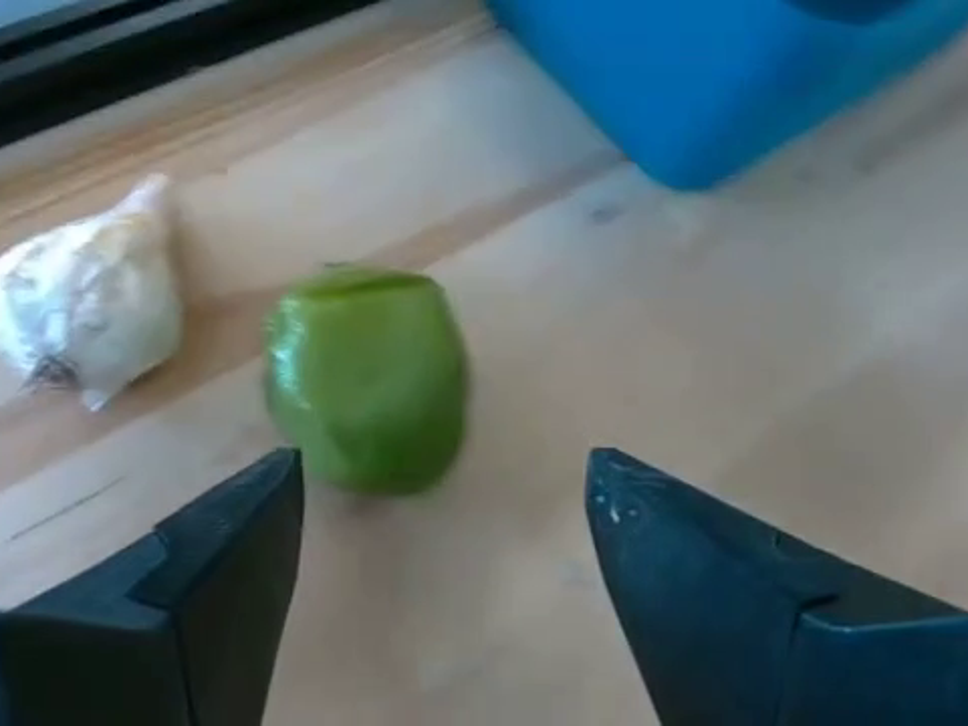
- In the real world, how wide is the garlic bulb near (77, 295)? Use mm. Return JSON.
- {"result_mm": 38}
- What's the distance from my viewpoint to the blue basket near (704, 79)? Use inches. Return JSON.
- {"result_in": 6.4}
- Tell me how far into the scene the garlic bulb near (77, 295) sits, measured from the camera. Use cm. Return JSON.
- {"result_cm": 13.1}
